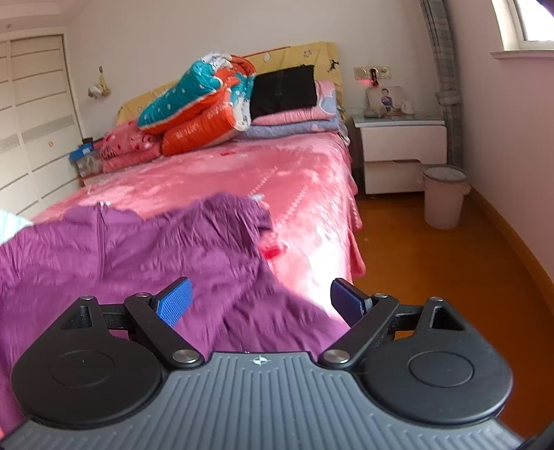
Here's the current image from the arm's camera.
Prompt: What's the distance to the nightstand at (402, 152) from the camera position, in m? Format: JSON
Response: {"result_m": 1.223}

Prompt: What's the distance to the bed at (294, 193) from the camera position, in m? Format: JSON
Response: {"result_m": 0.578}

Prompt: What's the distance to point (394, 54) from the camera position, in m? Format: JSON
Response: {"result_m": 1.265}

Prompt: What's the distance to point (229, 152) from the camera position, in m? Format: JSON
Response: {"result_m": 1.179}

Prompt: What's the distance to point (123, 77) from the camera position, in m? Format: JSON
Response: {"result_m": 1.822}

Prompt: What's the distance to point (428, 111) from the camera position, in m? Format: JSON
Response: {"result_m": 1.379}

